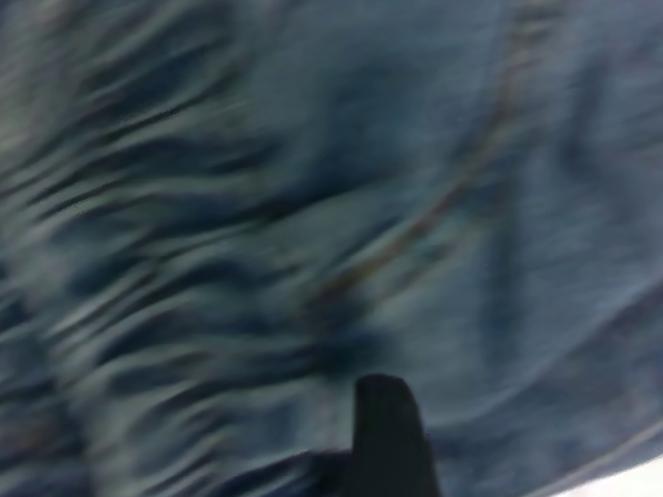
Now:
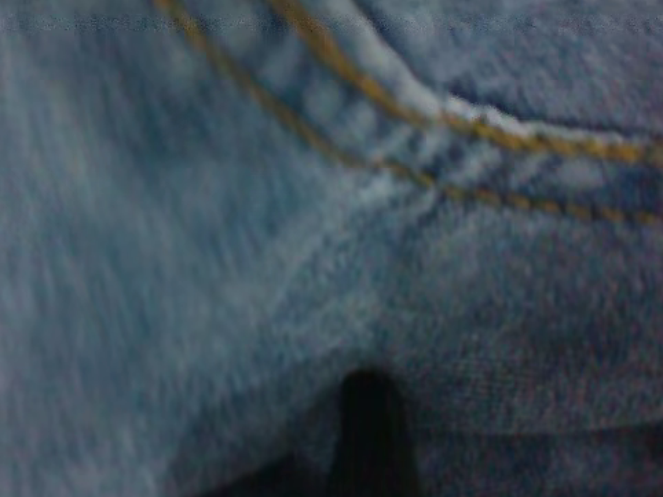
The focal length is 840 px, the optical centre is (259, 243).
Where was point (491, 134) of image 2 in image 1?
out of view
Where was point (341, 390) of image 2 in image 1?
moved
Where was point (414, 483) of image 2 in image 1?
on the gripper
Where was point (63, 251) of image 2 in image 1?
out of view
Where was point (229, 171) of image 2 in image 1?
out of view
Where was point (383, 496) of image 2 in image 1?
on the gripper
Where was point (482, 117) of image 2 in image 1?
out of view
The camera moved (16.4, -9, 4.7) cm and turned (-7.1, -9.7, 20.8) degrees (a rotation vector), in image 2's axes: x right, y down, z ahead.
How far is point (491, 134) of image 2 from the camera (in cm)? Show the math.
Same point in image 1: out of view, so can't triangulate
Estimated depth ≈ 12.2 cm
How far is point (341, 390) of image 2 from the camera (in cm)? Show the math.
Same point in image 1: it moved, so can't triangulate
Estimated depth ≈ 12.4 cm
